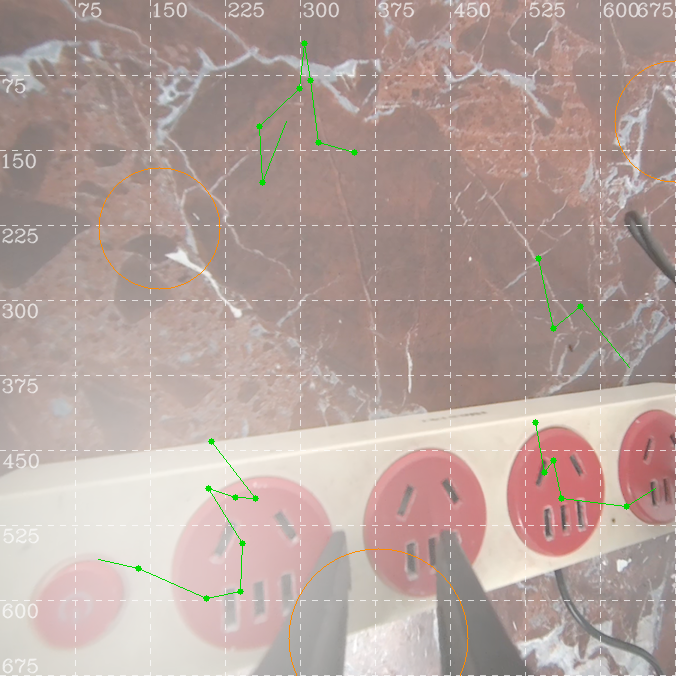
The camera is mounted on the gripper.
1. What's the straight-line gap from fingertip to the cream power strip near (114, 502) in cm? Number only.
6.3
